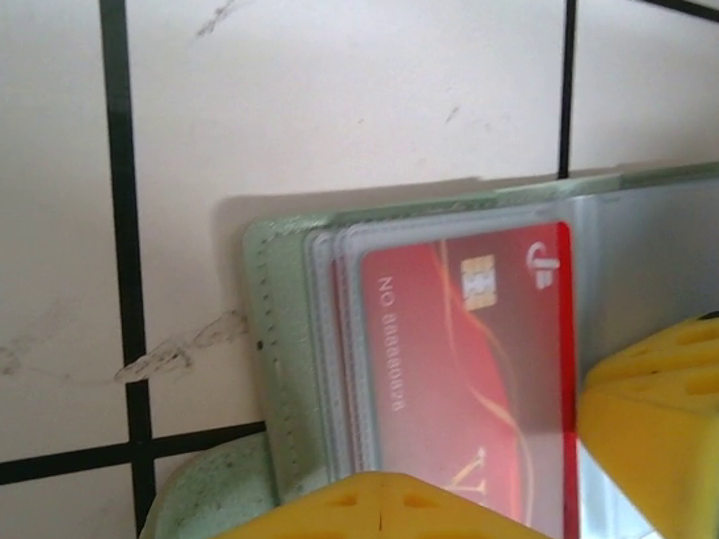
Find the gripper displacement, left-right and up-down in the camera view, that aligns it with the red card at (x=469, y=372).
Right by 2.0 cm, up by 0.7 cm
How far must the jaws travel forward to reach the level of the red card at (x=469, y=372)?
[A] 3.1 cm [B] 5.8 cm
[A] 3.1 cm
